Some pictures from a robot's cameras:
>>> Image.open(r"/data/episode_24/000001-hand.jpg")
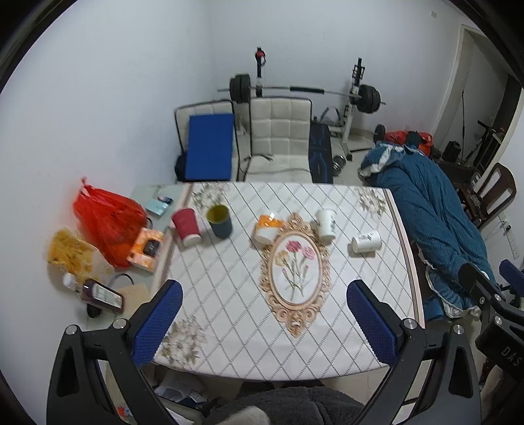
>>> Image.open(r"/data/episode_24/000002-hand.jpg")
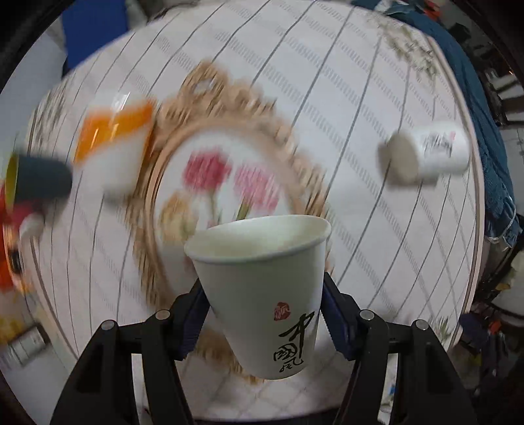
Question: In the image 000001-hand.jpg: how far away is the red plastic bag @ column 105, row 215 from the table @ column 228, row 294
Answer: 0.491 m.

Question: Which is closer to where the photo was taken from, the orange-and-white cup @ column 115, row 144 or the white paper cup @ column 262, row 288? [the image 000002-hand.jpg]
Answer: The white paper cup.

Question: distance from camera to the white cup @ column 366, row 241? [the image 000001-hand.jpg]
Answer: 0.582 m.

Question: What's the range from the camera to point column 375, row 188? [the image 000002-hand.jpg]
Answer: 0.192 m.

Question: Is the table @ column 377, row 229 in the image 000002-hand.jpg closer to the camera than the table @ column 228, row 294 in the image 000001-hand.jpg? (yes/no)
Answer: Yes.

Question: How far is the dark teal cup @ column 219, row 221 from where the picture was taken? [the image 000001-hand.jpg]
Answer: 0.630 m.

